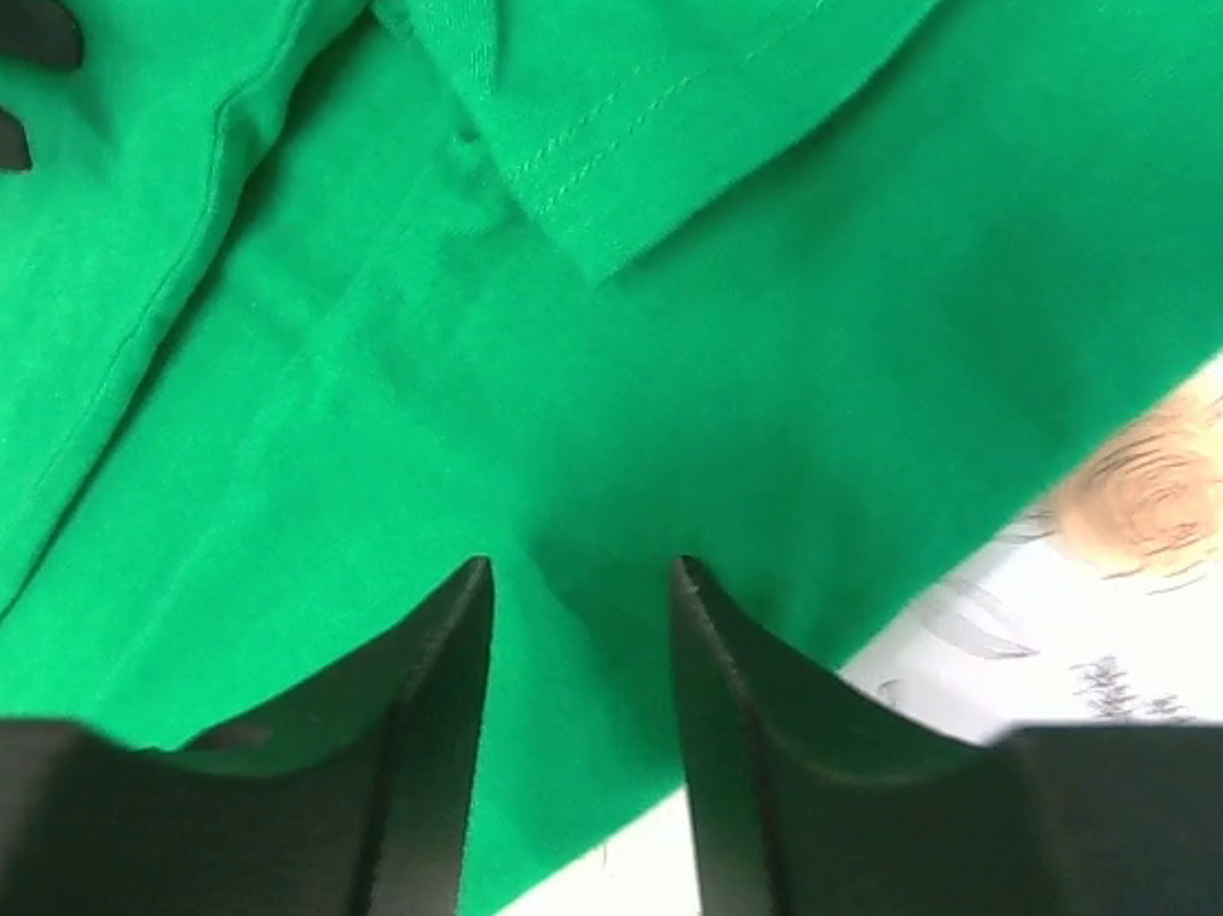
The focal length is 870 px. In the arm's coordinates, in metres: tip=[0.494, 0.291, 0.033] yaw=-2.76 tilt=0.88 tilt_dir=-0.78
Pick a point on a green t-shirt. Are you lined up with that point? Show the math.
Green t-shirt: pixel (578, 253)
Going straight down, the gripper lands at: (598, 566)
Gap right in the picture ≈ 0.002 m
Gap up in the picture ≈ 0.053 m
Picture right, in the arm's axes = (cos(yaw), sin(yaw)) = (cos(-2.76), sin(-2.76)) = (-0.928, -0.372)
Picture up, in the arm's axes = (-sin(yaw), cos(yaw)) = (0.372, -0.928)
Move = gap right * picture right + gap up * picture up = 0.002 * (-0.928, -0.372) + 0.053 * (0.372, -0.928) = (0.018, -0.050) m
New position = tip + move = (0.494, 0.291) + (0.018, -0.050) = (0.512, 0.241) m
Distance to move = sqrt(0.018^2 + (-0.050)^2) = 0.053 m
Lined up (within 0.02 m)? 0.053 >= 0.02, so no
